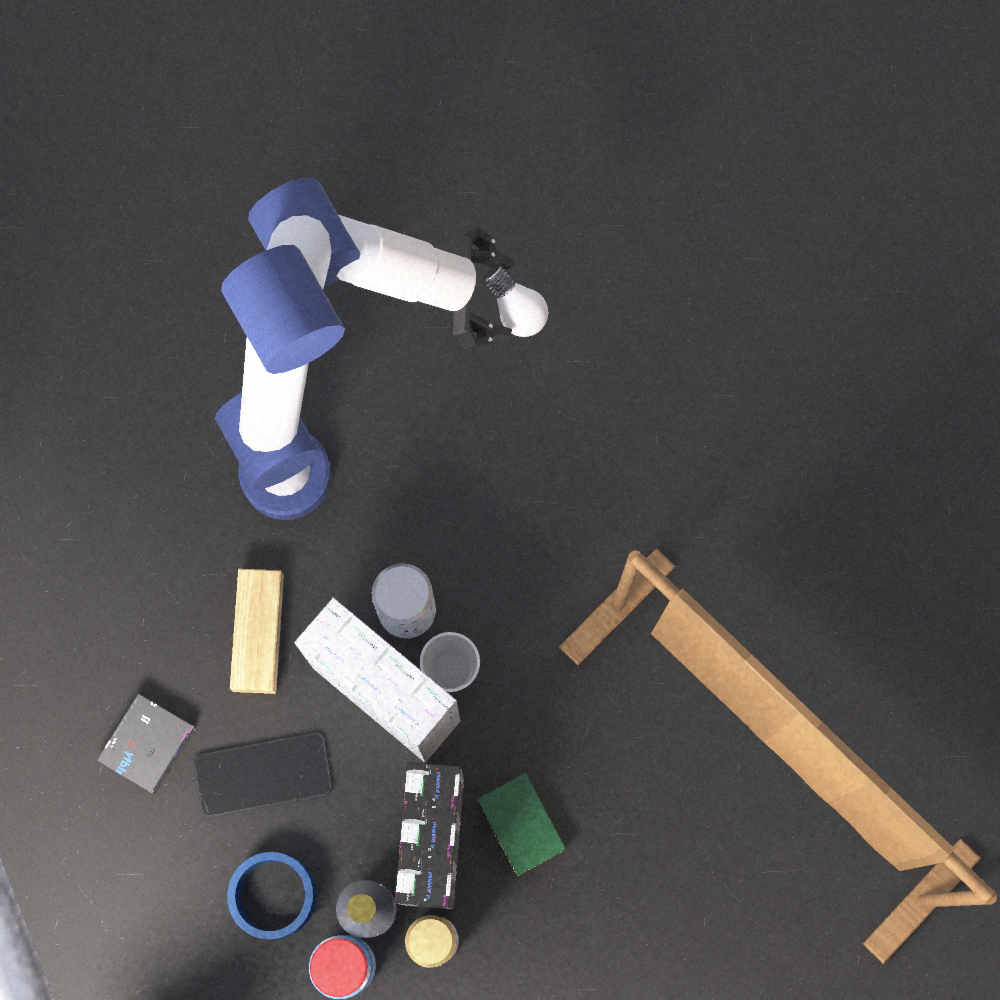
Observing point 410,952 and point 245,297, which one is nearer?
point 245,297

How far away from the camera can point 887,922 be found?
2173mm

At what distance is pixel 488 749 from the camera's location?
7.299 feet

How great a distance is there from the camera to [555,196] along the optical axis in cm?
236.4

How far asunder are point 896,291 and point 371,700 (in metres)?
0.816

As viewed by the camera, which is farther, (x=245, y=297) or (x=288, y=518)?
(x=288, y=518)

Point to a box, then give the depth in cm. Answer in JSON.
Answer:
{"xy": [146, 744], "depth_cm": 219.8}

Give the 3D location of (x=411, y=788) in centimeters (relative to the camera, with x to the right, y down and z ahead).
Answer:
(-9.1, 29.5, 202.0)

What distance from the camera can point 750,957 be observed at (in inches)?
85.70

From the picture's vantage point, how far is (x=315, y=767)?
2.212 m

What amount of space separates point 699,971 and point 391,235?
871 mm

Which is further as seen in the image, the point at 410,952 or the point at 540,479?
the point at 540,479

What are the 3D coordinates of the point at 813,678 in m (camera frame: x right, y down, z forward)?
(0.356, 0.203, 2.242)

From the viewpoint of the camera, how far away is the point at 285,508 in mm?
2248

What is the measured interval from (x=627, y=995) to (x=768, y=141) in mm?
1015

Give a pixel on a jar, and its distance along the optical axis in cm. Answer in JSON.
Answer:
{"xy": [342, 966], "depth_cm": 206.2}

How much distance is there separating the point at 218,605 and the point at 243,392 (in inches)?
15.38

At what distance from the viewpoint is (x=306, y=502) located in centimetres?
224.9

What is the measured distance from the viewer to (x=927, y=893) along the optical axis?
7.151 feet
